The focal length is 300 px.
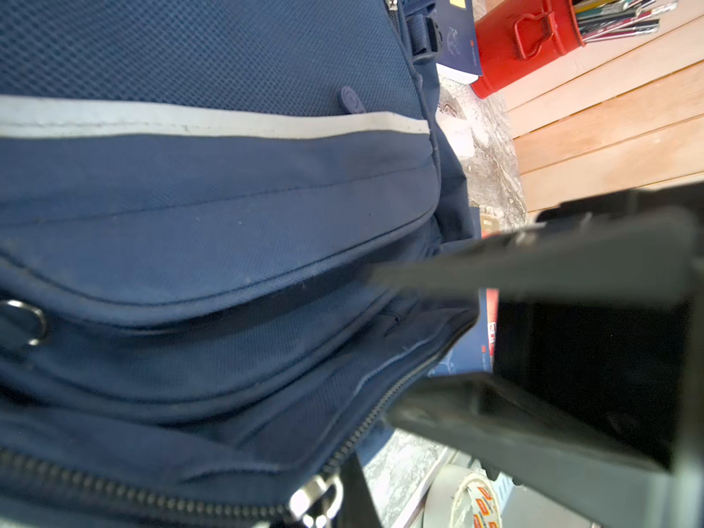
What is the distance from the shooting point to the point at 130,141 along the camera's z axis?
0.064 metres

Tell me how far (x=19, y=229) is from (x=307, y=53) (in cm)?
10.7

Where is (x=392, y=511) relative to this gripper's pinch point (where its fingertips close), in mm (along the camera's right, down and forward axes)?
(42, 133, 145)

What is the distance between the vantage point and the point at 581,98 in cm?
54.5

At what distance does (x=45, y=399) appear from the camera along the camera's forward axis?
53mm

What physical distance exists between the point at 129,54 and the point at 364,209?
0.085 metres

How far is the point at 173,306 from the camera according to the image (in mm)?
64

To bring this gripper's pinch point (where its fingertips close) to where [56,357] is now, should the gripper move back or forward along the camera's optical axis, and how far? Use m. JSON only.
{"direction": "back", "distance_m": 0.038}

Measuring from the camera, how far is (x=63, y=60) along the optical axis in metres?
0.057

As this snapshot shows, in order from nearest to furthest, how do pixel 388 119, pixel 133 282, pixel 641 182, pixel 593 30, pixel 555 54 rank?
pixel 133 282 < pixel 388 119 < pixel 593 30 < pixel 555 54 < pixel 641 182

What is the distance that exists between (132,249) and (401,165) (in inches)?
5.17

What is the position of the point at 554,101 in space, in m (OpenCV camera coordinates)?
(0.353, -0.268, 0.567)

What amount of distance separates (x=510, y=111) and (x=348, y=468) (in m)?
0.695

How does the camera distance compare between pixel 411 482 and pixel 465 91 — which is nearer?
pixel 411 482

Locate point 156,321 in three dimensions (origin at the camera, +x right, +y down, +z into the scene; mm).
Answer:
(-44, 12, 62)

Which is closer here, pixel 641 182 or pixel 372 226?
pixel 372 226

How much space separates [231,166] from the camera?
0.082 meters

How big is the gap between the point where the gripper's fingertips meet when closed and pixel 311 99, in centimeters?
11.5

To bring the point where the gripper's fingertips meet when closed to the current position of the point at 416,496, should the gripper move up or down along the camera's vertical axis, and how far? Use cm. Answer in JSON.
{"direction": "down", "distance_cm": 13.6}

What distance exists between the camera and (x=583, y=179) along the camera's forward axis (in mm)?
573

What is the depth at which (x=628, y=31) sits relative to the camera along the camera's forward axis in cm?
36.9

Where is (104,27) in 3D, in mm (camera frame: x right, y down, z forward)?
(-57, -51, 64)

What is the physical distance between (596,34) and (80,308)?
0.516 m

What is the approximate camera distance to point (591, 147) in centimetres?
55.4

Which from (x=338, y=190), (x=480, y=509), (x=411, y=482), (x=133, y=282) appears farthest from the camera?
(x=480, y=509)

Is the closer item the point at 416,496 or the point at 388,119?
the point at 388,119

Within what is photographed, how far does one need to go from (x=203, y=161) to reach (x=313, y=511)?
82 mm
